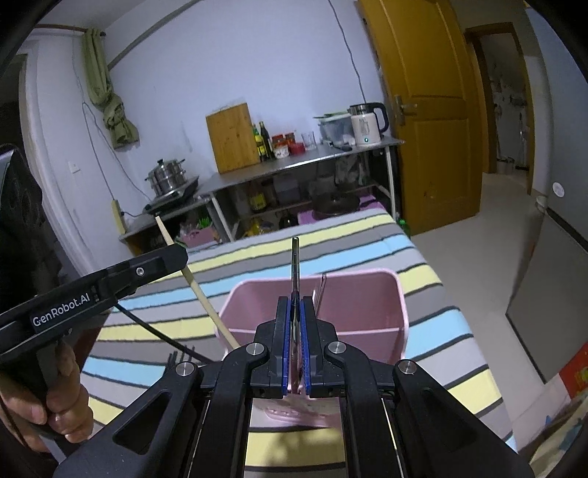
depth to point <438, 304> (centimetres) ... 26.4
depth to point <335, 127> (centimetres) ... 123.1
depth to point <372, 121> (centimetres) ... 100.1
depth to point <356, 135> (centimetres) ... 108.8
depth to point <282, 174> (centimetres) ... 146.4
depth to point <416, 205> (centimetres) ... 137.4
